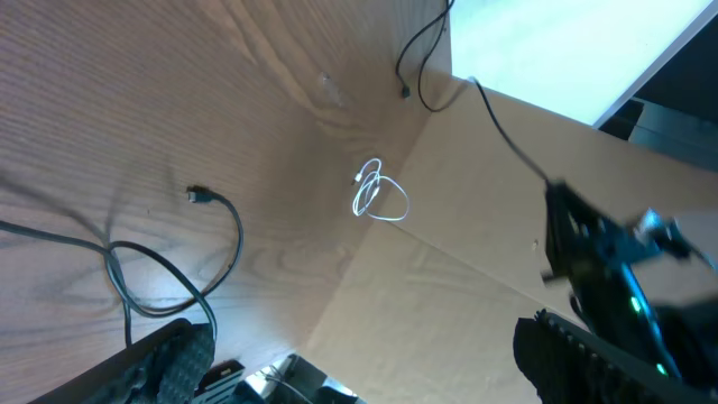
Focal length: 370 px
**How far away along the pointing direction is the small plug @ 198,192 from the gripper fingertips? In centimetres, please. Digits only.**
23.6

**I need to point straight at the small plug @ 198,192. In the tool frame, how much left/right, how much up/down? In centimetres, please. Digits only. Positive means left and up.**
[15.1, -6.7]

